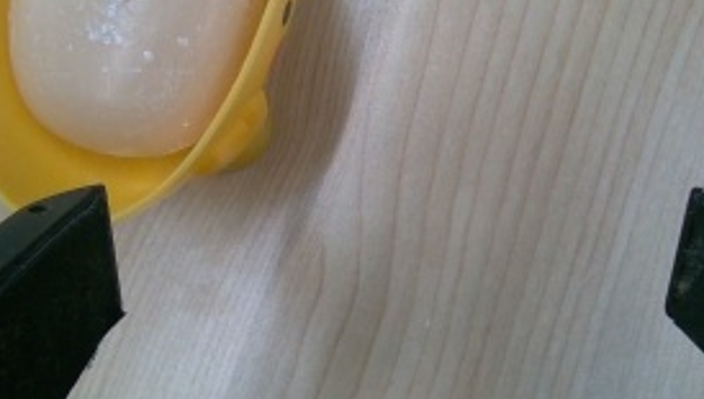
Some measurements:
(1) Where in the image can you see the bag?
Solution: I can't find the bag in this picture.
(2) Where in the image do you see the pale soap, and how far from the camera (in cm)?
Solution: (137, 9), 11.7 centimeters
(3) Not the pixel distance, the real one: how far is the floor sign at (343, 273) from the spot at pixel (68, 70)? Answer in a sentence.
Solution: I can't answer that: there isn't a floor sign in the photo.
